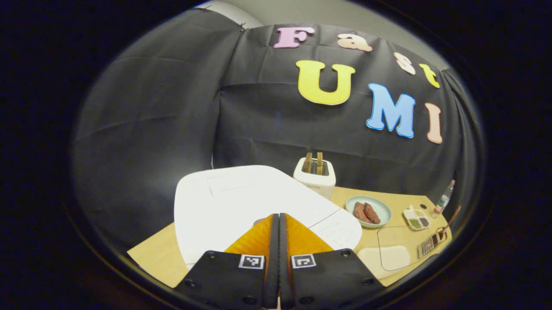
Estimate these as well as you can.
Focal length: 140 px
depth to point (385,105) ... 54.0 centimeters.
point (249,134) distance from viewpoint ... 83.0 centimeters.
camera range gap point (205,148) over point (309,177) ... 46.3 centimeters.
